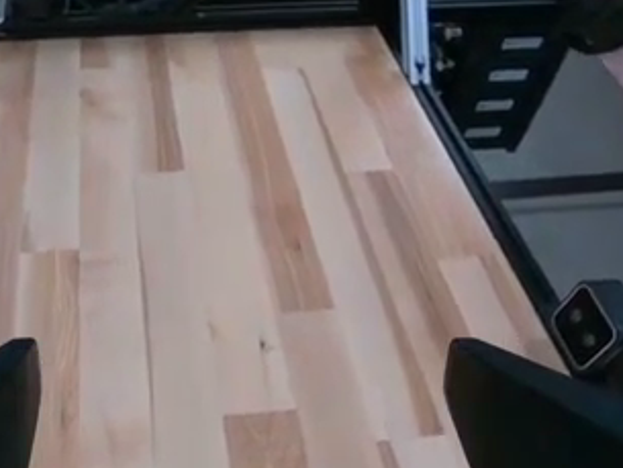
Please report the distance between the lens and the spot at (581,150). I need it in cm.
Around 206.3 centimetres.
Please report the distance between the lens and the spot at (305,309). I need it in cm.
Around 46.8 centimetres.
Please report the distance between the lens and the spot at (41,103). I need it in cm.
Around 57.2 centimetres.
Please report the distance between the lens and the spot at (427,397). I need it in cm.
Around 43.9 centimetres.
